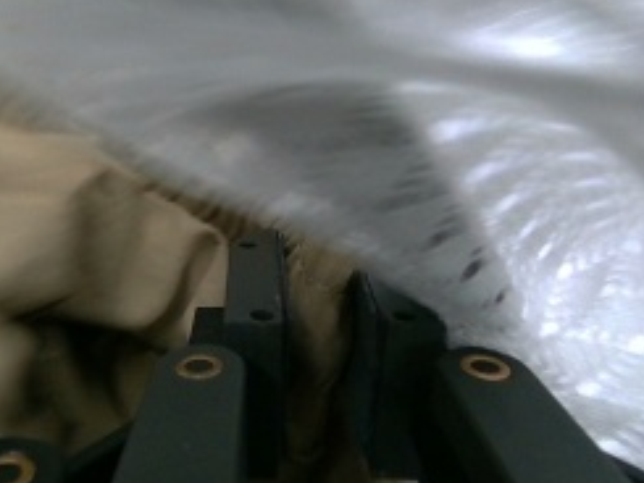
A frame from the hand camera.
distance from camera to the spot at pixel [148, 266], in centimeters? 13.4 centimeters
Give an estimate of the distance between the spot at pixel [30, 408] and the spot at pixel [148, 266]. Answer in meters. 0.041 meters
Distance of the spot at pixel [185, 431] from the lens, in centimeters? 5.9 centimeters
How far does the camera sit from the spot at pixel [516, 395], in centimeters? 7.2 centimeters
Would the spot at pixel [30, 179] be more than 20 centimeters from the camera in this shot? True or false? false
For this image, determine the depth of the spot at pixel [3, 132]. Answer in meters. 0.138 meters
